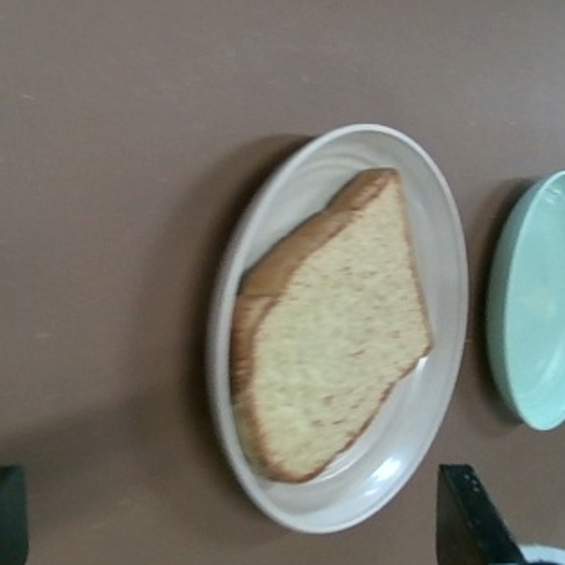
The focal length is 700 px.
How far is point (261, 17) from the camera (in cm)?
31.3
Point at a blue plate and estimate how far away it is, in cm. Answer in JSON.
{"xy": [549, 270], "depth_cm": 56.1}
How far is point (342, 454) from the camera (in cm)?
36.0
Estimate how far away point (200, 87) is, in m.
0.29
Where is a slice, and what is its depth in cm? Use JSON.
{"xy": [330, 324], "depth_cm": 33.7}
